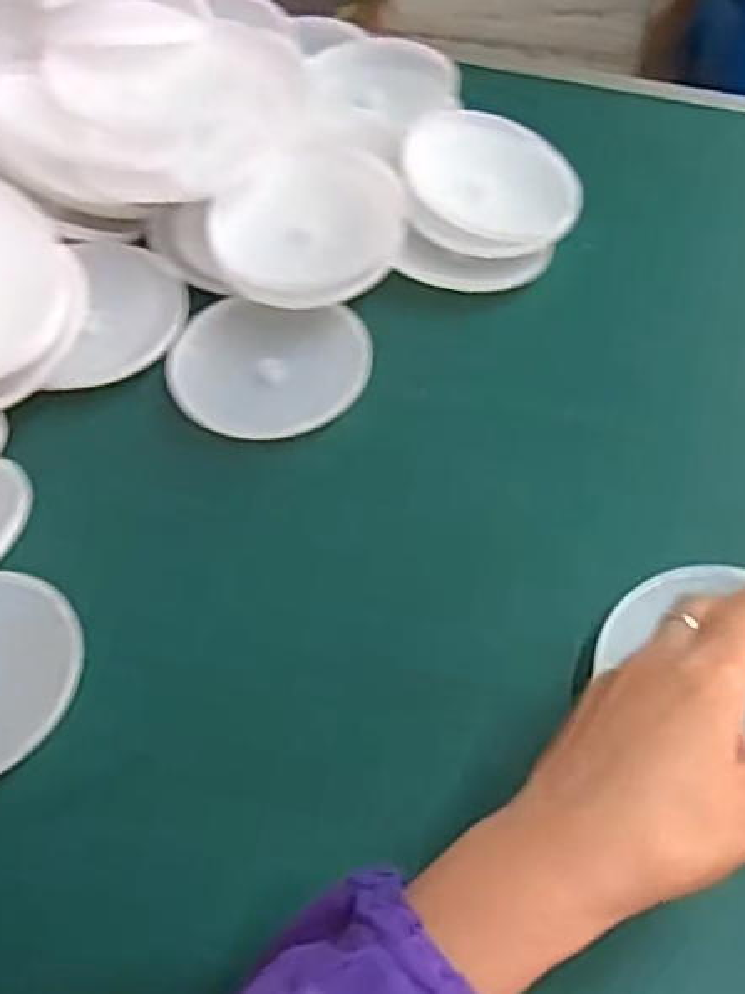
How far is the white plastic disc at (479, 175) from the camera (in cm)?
62.1
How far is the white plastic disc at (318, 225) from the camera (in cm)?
58.3
